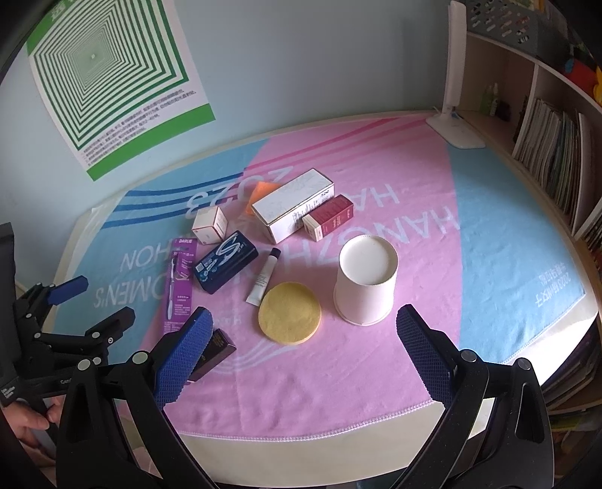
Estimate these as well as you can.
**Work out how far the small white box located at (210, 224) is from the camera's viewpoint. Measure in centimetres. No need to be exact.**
32 cm

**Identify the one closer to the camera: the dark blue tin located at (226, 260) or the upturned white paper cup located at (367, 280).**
The upturned white paper cup

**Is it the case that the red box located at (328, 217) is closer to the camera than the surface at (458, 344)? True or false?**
False

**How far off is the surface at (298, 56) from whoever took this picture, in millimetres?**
400 mm

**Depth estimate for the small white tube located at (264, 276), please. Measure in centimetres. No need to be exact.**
29 cm

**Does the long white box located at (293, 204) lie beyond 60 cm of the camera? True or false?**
False

